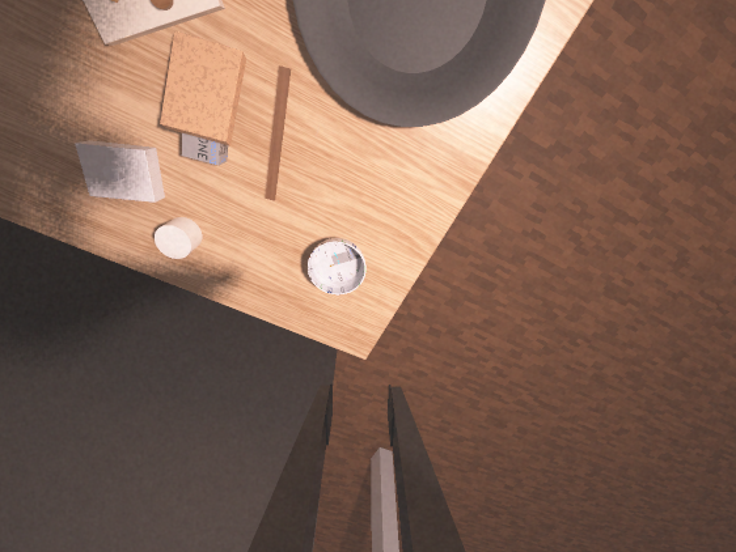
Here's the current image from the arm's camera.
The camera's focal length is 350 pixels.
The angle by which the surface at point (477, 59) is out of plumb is 69 degrees.
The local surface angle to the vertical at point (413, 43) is 90 degrees.
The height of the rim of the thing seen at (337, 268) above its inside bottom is 0.03 m.
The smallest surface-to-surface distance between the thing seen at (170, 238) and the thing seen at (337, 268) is 0.15 m.
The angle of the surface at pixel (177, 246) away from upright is 90 degrees.
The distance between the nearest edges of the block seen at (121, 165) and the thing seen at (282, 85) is 0.13 m.
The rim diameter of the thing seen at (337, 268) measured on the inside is 0.07 m.
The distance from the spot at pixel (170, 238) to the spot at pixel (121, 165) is 0.09 m.
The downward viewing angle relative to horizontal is 64 degrees.
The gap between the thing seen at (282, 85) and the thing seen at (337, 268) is 0.08 m.
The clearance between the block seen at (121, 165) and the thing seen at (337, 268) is 0.20 m.
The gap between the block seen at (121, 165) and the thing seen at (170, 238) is 0.03 m.
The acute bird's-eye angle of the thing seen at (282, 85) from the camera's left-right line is 76 degrees.
